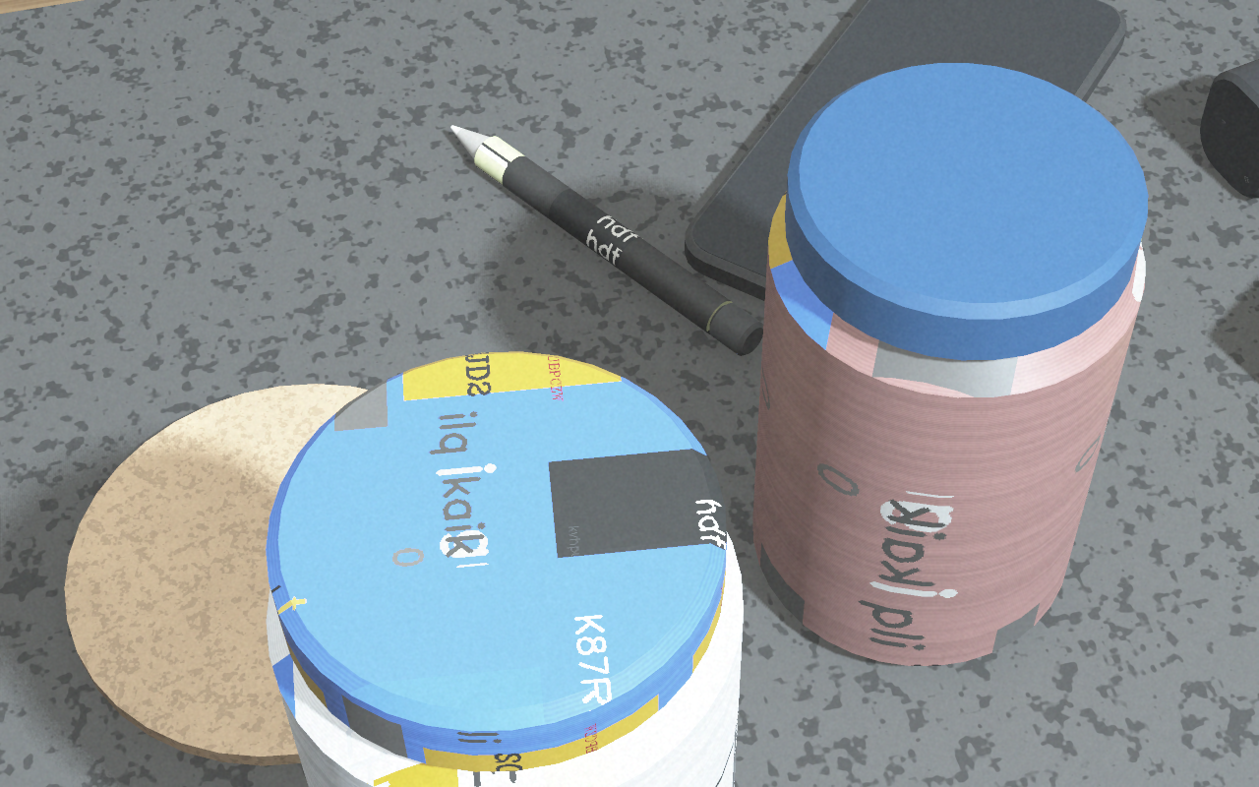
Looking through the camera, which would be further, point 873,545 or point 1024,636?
point 1024,636

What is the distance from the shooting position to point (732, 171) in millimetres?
518

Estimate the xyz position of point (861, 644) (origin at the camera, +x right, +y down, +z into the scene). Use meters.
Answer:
(0.049, 0.053, 0.425)

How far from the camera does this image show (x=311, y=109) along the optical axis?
0.546 metres

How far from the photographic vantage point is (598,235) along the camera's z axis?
1.651ft

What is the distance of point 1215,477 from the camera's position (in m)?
0.463

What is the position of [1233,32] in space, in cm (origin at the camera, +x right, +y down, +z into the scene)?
(17.0, -10.1, 56.0)

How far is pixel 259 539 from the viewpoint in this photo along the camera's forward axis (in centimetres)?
45.2

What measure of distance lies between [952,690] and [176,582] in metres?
0.173

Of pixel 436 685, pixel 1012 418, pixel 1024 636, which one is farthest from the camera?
pixel 1024 636

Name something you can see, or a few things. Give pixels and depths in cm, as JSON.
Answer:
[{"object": "pen", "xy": [615, 242], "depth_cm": 50.1}]

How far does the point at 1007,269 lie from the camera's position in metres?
0.347

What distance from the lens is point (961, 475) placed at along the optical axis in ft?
1.223

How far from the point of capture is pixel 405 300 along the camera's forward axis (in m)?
0.502

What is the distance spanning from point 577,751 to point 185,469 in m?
0.223

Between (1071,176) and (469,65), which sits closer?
(1071,176)

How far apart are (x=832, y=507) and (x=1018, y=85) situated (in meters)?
0.089

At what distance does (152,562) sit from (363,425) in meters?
0.179
